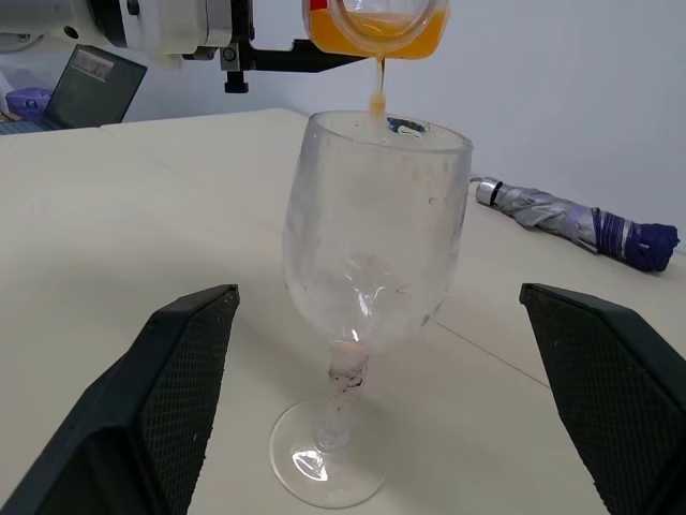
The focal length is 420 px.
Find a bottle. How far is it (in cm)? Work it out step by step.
Location: (401, 29)
Opposite edges: (308, 29), (443, 29)
Size in pixels = 443 − 308 = 135 px
Physical size ≈ 5.3 cm
Distance = focal length × physical size / size in pixels = 420 × 5.3 / 135 = 16.5 cm
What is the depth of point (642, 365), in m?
0.06
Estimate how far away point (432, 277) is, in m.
0.16
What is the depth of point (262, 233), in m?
0.42
